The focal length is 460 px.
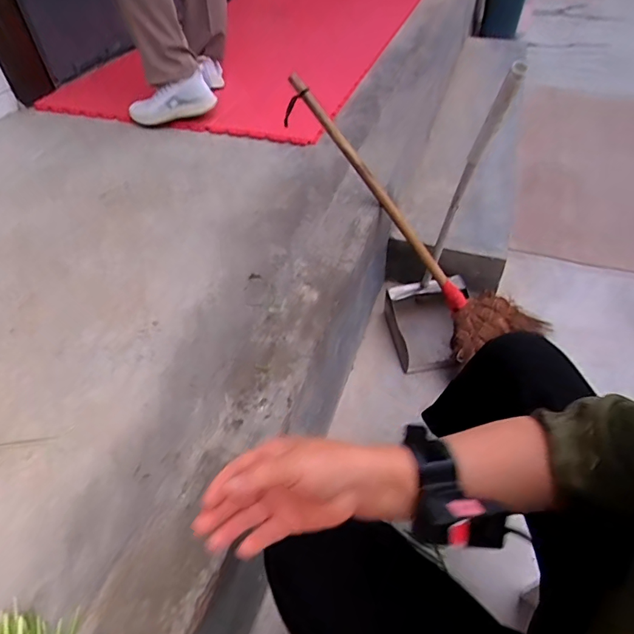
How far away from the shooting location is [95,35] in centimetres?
165.0

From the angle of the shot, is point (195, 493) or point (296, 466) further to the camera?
point (195, 493)

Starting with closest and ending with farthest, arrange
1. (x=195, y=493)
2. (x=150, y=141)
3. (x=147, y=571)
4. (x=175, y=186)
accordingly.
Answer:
(x=147, y=571), (x=195, y=493), (x=175, y=186), (x=150, y=141)

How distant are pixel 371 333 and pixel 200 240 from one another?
0.486 m

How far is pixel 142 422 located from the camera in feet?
2.138

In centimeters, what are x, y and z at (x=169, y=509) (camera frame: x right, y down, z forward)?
(-18.1, 23.6, 56.0)

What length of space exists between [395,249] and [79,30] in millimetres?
1376

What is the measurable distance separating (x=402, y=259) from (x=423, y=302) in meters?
0.135

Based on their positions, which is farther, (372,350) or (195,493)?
(372,350)

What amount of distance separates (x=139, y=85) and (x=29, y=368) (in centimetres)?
106.2

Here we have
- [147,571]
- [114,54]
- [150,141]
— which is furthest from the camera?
[114,54]

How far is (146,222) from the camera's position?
3.289 feet

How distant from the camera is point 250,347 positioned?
0.742 meters

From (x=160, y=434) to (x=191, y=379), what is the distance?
0.097m

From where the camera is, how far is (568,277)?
4.574 ft

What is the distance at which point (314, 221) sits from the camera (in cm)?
97.2

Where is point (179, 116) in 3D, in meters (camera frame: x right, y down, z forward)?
(-0.396, -0.577, 1.315)

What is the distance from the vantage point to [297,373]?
2.307 feet

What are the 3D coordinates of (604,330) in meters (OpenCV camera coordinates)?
(0.800, 0.036, 1.273)

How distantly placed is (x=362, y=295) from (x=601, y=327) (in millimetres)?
757

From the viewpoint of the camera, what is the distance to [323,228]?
0.960 meters

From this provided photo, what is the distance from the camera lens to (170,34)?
3.999 feet

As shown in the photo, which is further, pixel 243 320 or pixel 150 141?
pixel 150 141
